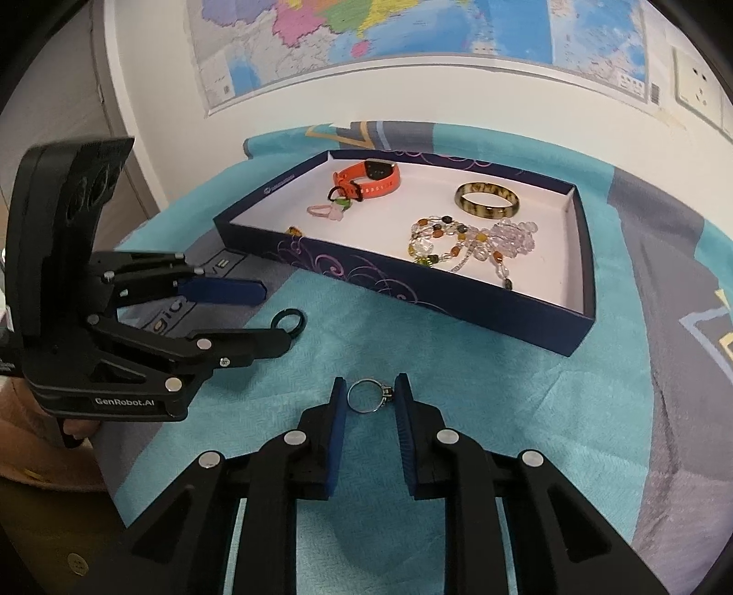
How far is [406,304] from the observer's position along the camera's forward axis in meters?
0.166

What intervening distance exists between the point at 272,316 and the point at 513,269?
0.538 feet

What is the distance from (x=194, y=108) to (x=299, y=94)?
1.463ft

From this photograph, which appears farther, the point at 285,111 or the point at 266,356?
the point at 285,111

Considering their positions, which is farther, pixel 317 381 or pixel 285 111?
pixel 285 111

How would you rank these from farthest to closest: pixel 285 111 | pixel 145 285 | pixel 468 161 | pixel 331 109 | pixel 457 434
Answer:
pixel 285 111
pixel 331 109
pixel 468 161
pixel 145 285
pixel 457 434

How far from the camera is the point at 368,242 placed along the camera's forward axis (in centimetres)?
21.1

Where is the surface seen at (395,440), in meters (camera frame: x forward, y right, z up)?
(0.114, 0.011, -0.054)

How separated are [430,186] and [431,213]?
0.188 feet

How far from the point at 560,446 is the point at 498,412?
0.118 feet

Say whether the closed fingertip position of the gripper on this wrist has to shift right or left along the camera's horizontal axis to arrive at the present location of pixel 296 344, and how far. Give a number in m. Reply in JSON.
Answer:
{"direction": "left", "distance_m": 0.043}

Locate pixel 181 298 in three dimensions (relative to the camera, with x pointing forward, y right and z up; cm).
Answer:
(20.2, -16.1, 1.5)

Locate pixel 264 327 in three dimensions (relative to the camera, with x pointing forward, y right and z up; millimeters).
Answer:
(170, -67, -7)

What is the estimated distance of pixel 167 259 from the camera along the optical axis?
14.8cm

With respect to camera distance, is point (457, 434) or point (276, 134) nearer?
point (457, 434)

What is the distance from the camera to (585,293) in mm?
122

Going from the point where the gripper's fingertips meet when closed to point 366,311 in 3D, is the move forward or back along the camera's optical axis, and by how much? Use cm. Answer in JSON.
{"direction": "forward", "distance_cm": 3.8}

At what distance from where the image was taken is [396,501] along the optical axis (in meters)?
0.095

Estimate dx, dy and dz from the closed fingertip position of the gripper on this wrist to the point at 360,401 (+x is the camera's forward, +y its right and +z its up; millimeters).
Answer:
(0, -5, -4)

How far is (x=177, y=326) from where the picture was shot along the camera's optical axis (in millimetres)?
182

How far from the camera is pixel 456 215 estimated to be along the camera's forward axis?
0.222 meters

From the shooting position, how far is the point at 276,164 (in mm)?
432

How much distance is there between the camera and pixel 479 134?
296mm

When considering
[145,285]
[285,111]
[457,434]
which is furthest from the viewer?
[285,111]

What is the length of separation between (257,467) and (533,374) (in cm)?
12.8

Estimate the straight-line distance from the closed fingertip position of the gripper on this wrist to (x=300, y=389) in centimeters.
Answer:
3.7

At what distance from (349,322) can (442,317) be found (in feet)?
0.175
